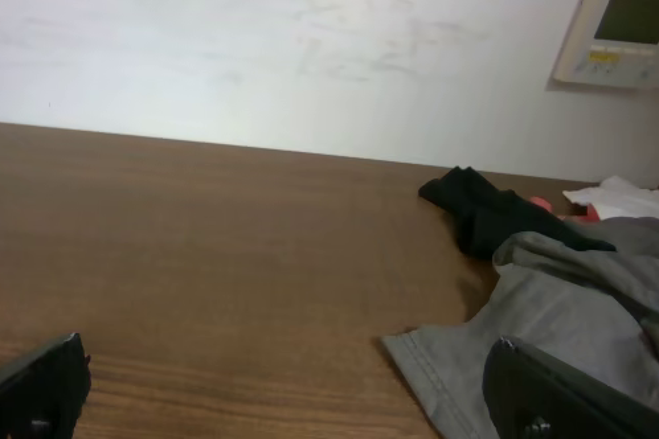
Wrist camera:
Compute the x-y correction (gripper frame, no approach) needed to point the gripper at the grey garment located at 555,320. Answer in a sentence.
It's 0.190 m to the right and 0.133 m down in the gripper's frame.
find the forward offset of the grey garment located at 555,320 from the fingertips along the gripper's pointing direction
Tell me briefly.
0.169 m more.
